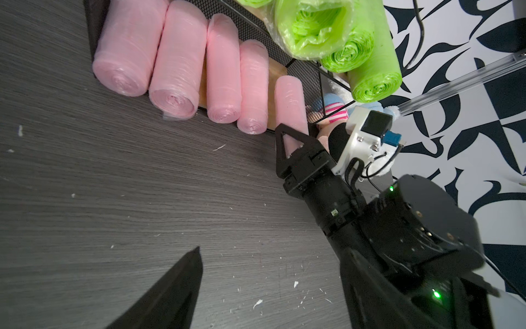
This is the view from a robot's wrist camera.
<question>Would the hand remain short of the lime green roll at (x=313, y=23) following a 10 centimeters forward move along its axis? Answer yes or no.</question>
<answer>yes</answer>
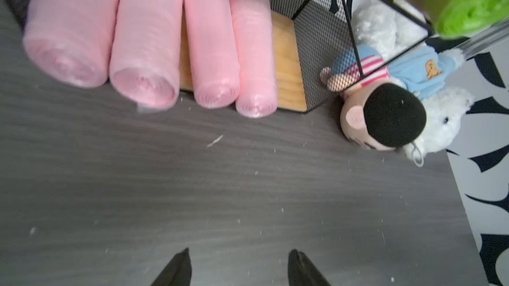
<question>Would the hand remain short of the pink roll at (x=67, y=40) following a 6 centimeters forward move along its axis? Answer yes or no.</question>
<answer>yes</answer>
